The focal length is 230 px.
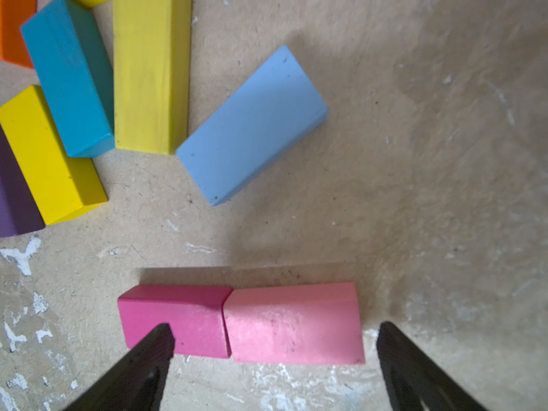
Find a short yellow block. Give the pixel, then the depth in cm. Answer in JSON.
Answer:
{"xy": [48, 156], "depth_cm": 11.5}

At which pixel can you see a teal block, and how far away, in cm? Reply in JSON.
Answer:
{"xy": [68, 78], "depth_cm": 10.6}

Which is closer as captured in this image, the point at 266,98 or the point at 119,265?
the point at 266,98

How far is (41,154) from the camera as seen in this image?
0.380 feet

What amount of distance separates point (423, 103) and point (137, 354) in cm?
13.3

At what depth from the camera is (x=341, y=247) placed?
10.6 centimetres

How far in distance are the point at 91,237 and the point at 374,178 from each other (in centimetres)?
15.9

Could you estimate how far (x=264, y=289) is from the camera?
0.112m

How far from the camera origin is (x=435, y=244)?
0.098 metres

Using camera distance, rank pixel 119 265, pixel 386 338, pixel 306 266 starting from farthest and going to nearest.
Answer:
pixel 119 265
pixel 306 266
pixel 386 338

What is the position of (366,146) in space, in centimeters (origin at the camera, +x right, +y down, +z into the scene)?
(3.9, -2.3, 9.7)

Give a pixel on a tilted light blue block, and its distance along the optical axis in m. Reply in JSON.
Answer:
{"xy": [251, 124], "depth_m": 0.092}

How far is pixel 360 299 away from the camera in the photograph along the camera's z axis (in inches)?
4.27

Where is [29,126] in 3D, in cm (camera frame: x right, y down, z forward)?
(-12.3, -3.7, 11.5)

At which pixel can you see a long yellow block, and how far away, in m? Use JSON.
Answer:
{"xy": [151, 75], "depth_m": 0.099}

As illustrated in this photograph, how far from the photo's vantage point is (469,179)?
9.1cm

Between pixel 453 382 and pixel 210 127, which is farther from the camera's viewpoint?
pixel 210 127

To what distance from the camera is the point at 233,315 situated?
0.107 metres

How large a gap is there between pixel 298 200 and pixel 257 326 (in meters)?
0.056

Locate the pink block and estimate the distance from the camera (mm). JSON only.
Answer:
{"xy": [295, 322], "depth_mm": 101}

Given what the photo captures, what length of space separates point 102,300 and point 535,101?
0.747ft

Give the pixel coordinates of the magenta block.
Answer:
(173,326)

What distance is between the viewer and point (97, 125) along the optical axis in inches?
4.20
